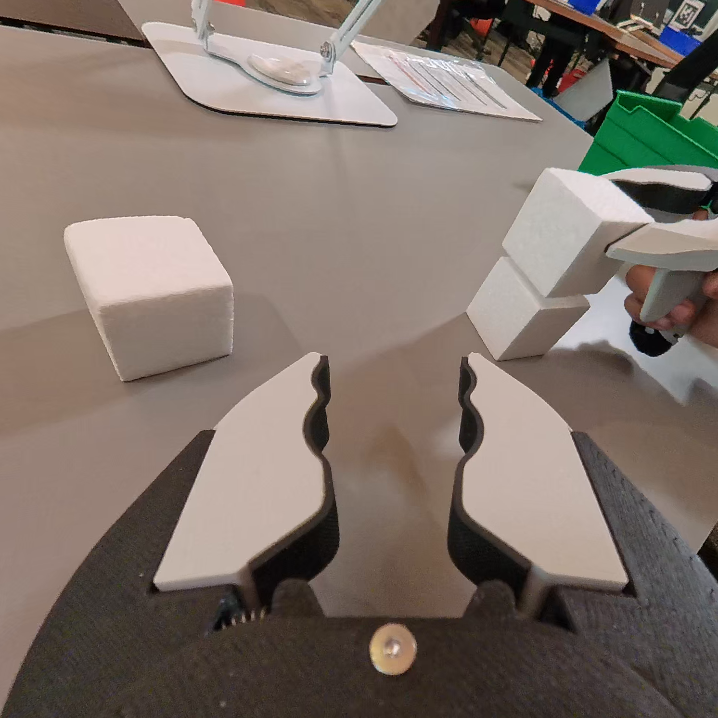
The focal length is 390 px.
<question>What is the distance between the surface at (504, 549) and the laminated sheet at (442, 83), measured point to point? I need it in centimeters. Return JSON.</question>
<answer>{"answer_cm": 73.2}</answer>
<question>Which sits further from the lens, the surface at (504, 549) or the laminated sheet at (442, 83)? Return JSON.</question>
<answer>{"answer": "laminated sheet at (442, 83)"}</answer>
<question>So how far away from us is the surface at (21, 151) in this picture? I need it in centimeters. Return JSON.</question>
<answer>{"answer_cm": 26.6}</answer>
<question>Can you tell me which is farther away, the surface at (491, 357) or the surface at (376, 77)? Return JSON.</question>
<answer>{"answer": "surface at (376, 77)"}</answer>
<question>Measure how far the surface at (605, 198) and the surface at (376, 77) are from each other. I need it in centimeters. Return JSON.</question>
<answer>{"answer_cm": 47.0}</answer>
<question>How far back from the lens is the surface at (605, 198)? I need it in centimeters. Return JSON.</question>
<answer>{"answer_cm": 19.4}</answer>
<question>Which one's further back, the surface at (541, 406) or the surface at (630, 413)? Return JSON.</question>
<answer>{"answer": "surface at (630, 413)"}</answer>
